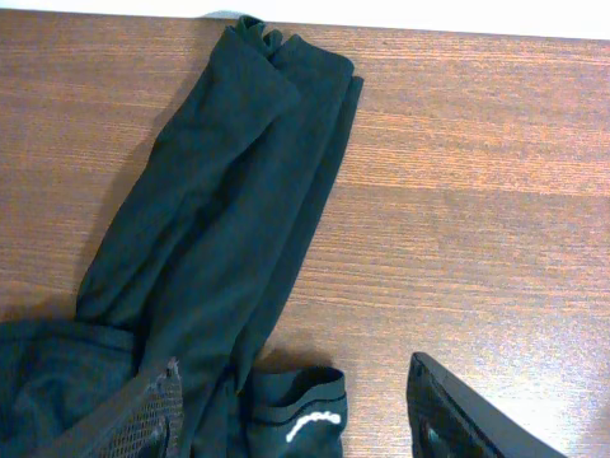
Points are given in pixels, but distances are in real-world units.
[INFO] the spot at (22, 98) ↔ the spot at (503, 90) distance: 17.1 inches
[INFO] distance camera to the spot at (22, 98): 14.2 inches
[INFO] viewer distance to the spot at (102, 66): 14.5 inches
